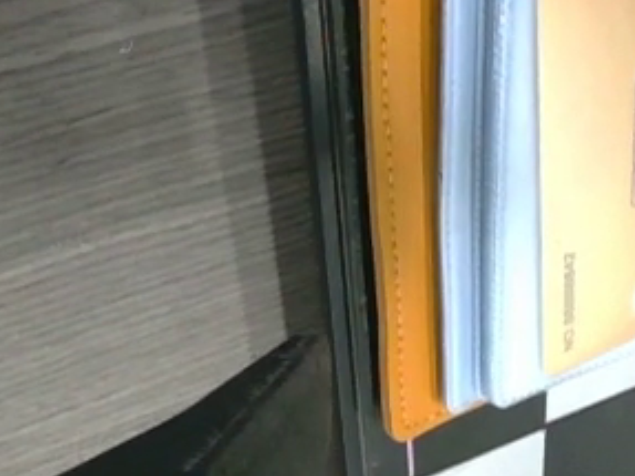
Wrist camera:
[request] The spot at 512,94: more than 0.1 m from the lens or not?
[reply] yes
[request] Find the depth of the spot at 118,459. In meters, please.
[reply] 0.100 m
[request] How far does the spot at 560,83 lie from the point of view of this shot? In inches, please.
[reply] 6.4 in
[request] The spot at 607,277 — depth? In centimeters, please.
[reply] 18.9 cm
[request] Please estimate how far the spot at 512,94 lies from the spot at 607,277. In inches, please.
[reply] 2.0 in
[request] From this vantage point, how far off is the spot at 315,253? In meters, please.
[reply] 0.201 m
